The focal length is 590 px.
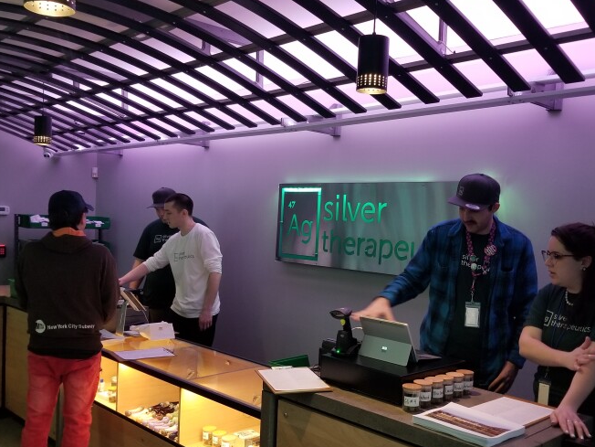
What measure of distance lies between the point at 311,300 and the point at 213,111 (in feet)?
7.82

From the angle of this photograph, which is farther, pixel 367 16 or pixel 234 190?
pixel 234 190

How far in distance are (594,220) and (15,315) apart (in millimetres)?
4505

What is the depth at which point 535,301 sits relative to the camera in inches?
104

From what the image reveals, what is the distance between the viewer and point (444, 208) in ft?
15.2

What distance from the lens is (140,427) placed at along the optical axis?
11.4 ft

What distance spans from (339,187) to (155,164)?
12.3 feet

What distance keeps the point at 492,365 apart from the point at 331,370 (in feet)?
3.50

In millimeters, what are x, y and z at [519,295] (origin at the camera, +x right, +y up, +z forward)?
(1178, -382, 3073)

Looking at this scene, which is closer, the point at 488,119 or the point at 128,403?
the point at 128,403

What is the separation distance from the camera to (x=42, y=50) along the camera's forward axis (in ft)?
20.5

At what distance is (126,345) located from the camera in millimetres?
4067

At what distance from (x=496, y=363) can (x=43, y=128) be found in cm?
560

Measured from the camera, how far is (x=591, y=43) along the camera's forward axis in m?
3.92

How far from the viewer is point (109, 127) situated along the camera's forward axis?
814cm

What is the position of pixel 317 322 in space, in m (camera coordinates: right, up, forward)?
(0.20, -0.98, 5.85)

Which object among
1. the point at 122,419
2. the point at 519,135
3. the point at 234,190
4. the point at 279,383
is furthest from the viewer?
the point at 234,190

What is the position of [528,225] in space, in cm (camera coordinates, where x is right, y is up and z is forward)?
(167, -1, 419)

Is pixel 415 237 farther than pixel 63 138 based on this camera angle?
No

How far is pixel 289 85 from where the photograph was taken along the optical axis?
16.3ft

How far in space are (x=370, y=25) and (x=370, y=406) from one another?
3.00 metres

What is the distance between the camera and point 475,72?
15.4 feet

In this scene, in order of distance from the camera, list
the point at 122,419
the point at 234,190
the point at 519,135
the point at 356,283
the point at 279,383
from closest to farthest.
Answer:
1. the point at 279,383
2. the point at 122,419
3. the point at 519,135
4. the point at 356,283
5. the point at 234,190
